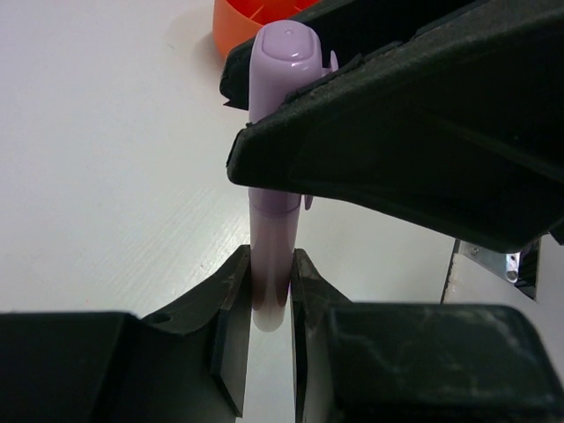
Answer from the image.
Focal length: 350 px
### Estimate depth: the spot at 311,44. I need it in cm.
7.1 cm

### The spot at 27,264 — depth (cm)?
30.6 cm

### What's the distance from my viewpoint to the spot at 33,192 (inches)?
13.2 in

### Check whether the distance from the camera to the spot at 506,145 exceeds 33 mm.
yep

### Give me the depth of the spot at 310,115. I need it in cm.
6.2 cm

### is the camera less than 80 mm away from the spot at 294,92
yep

